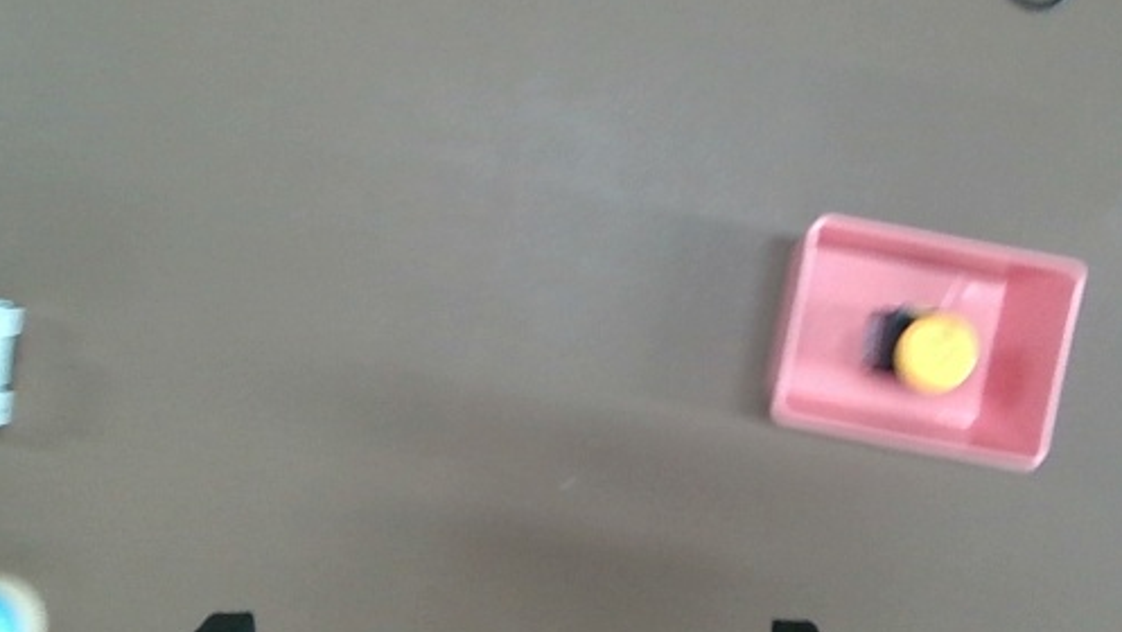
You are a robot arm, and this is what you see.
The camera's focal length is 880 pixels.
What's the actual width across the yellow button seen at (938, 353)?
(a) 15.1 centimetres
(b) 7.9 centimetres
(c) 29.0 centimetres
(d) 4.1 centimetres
(d)
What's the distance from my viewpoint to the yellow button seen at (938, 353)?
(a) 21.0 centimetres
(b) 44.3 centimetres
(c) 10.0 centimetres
(b)
